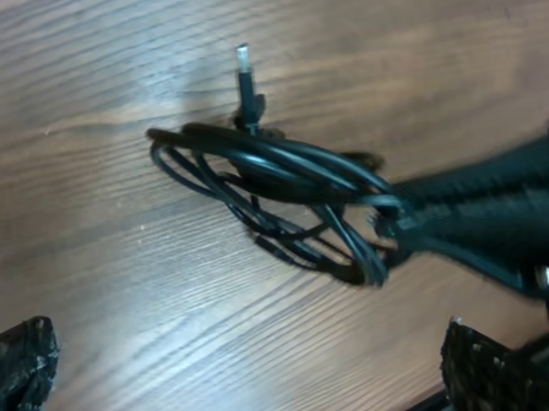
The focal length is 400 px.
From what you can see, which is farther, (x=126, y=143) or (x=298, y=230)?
(x=298, y=230)

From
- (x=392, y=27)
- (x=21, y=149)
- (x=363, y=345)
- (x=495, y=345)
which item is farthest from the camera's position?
(x=363, y=345)

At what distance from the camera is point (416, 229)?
0.141 m

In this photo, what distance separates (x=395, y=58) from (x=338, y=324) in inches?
9.35

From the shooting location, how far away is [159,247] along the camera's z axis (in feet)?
0.951

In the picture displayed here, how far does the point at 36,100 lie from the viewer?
9.40 inches

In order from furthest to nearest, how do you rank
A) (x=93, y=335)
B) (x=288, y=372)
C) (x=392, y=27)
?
1. (x=288, y=372)
2. (x=392, y=27)
3. (x=93, y=335)

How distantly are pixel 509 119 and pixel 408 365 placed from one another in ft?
0.867

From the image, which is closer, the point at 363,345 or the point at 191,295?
the point at 191,295

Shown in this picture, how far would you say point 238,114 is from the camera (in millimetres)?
289

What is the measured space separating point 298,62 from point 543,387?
26.9 cm

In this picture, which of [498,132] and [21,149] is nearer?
[21,149]

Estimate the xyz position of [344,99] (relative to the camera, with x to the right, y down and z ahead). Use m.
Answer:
(0.056, -0.085, 0.319)

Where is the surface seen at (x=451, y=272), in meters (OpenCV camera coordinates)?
(0.177, 0.067, 0.408)

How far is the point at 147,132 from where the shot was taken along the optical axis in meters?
0.268

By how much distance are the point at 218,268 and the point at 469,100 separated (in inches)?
10.63

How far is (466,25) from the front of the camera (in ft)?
1.139

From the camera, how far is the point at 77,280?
27.3 cm

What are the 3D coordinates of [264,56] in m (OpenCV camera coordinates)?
(-0.008, -0.108, 0.287)

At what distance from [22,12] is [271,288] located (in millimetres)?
258

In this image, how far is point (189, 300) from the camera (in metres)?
0.308

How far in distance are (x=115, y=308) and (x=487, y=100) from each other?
14.50 inches

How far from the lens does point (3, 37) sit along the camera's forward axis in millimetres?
225
